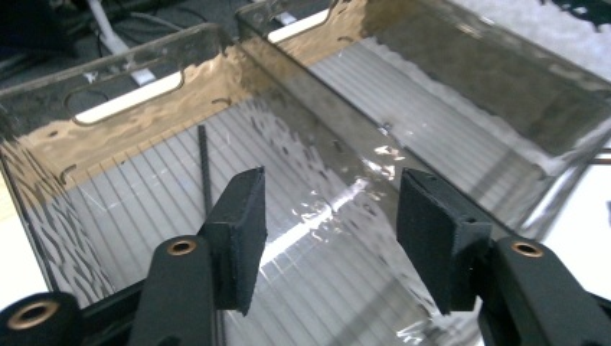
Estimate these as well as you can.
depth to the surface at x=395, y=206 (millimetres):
176
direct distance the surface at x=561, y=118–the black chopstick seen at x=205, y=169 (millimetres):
295
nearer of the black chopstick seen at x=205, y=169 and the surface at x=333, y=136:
surface at x=333, y=136
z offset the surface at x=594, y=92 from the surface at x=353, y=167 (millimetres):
48
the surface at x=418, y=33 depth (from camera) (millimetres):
308
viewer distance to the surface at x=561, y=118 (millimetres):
257
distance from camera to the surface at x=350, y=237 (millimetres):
230
